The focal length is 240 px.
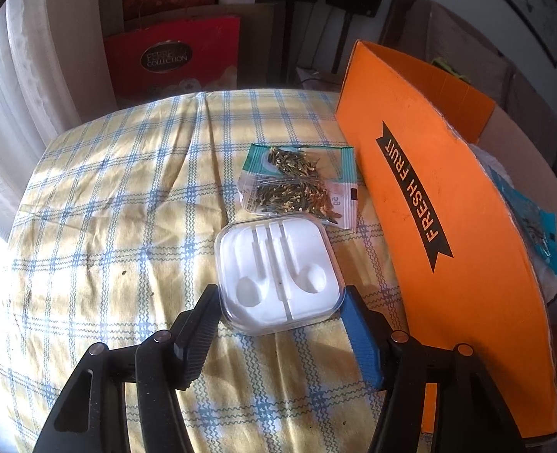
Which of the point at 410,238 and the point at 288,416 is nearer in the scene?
the point at 288,416

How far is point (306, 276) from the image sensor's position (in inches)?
4.59

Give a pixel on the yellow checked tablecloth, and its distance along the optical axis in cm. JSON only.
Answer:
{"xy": [128, 196], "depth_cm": 15.0}

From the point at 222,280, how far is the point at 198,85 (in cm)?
52.8

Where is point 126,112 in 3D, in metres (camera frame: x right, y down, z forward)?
(-0.175, -0.131, 0.210)

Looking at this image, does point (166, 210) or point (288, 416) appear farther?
point (166, 210)

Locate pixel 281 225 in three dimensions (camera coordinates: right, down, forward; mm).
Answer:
(1, 0, 131)

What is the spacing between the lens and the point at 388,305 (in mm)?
127

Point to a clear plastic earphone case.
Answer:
[281,272]

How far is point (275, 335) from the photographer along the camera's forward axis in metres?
0.114

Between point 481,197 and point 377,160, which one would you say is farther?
point 377,160

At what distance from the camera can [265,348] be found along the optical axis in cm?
10.9

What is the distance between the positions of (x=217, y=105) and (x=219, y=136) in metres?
0.056

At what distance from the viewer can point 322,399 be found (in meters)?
0.097

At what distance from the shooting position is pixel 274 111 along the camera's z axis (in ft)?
0.736

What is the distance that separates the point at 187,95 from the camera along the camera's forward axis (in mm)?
228

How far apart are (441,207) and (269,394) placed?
0.121m

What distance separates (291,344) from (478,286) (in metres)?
0.093

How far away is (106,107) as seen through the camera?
0.315m
